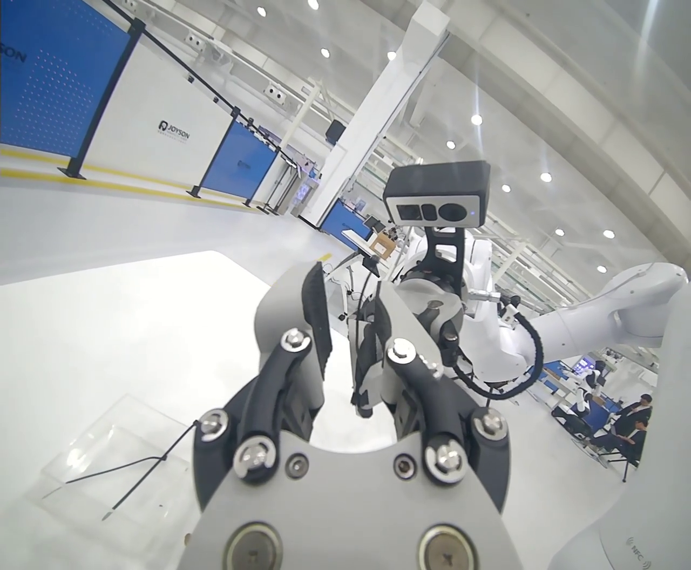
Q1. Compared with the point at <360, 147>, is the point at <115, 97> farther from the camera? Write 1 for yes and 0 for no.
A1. 0

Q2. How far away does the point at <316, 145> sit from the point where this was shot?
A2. 5.64 meters

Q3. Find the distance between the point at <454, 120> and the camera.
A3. 4.97 meters

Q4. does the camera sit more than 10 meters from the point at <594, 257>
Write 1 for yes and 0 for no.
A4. 0

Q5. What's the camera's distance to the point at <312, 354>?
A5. 0.08 meters

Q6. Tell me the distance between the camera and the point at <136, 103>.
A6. 1.82 meters

